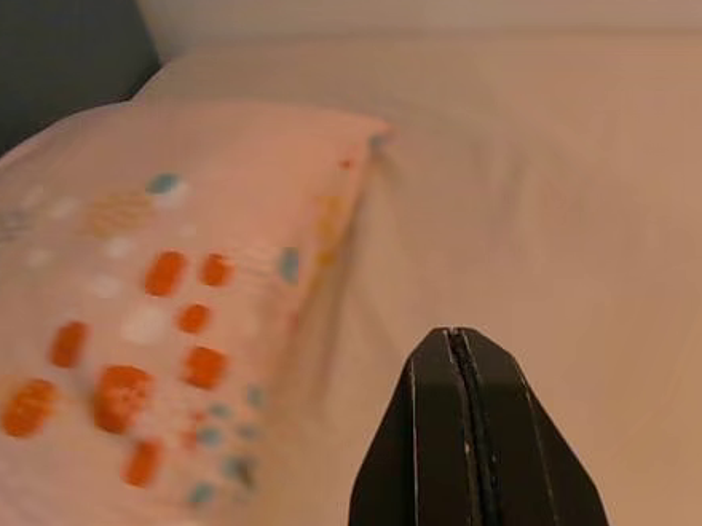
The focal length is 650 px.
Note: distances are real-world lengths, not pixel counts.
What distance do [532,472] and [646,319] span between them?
0.467 metres

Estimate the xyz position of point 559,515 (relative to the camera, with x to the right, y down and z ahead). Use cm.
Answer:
(2.3, 2.8, 7.0)

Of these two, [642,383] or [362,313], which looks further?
[362,313]

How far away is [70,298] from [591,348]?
361mm

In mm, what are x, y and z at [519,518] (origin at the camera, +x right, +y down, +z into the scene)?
(18, 27, 69)

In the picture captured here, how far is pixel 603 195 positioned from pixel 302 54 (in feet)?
1.528

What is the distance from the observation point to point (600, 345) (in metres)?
0.480

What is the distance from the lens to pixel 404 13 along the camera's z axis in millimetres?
884

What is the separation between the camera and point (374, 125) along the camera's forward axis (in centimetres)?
68.2

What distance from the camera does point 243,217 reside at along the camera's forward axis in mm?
482

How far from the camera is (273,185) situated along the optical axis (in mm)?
521

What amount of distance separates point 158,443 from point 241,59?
2.119 ft

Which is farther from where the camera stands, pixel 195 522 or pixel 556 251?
pixel 556 251

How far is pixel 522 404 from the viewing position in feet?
0.276

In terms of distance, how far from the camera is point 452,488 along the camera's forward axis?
73mm

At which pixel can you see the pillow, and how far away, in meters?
[98, 337], 0.405 meters

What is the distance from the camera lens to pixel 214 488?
1.227 feet

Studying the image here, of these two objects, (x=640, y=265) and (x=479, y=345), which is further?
(x=640, y=265)
